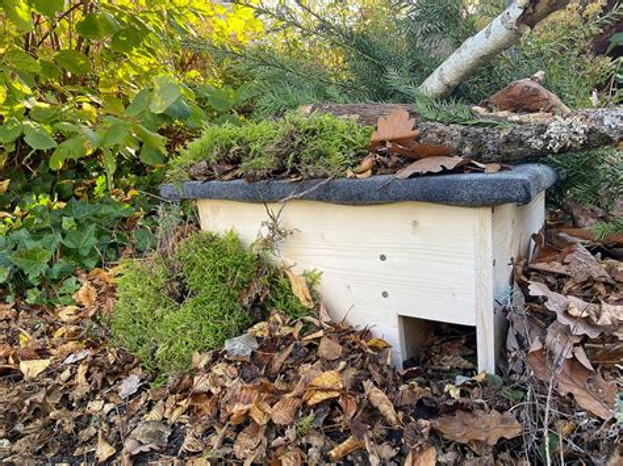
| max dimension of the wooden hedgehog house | 54.7 cm |
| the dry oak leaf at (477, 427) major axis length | 11.7 cm |
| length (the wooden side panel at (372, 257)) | 43.3 cm |
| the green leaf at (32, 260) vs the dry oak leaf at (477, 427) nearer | the dry oak leaf |
